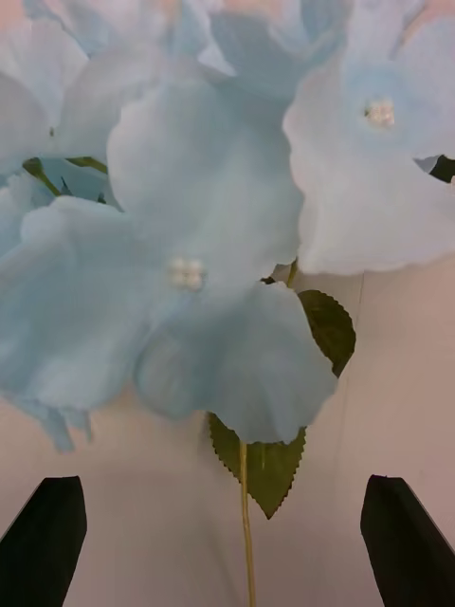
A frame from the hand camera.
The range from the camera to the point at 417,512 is 3 in.
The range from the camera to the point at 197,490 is 7 in.
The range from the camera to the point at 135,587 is 7 in.
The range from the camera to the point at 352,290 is 7 in.
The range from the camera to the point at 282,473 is 6 in.
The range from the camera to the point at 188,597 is 7 in.
